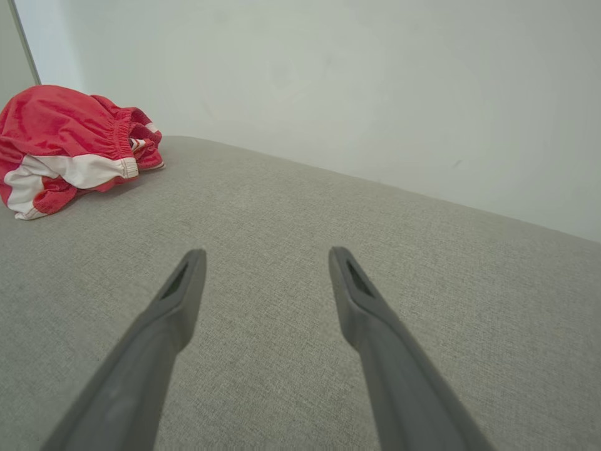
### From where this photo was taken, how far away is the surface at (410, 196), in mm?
The surface at (410, 196) sits about 404 mm away.

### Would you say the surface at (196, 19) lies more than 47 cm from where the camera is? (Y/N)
Y

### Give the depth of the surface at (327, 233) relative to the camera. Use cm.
Roughly 30.8 cm from the viewpoint.

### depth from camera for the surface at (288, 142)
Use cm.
That's 70.3 cm.

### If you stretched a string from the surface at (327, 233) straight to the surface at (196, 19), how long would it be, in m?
0.654 m or so.

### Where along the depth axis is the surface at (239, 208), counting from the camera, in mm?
Approximately 339 mm.

